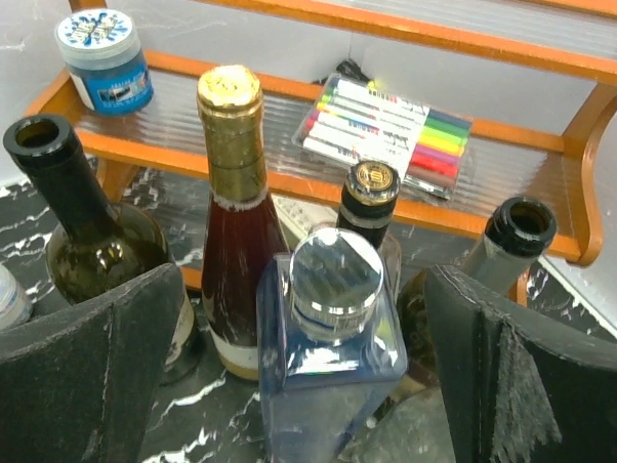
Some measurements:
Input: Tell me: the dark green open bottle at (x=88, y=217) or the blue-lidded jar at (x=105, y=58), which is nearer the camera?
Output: The nearer one is the dark green open bottle.
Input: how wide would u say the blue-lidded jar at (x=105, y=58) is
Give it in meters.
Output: It measures about 0.062 meters.
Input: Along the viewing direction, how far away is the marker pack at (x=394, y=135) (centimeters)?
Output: I'd say 40.3 centimeters.
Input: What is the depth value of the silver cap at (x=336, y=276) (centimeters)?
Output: The depth is 15.3 centimeters.
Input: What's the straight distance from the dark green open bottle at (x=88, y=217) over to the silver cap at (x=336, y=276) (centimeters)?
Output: Somewhere around 16.6 centimeters.
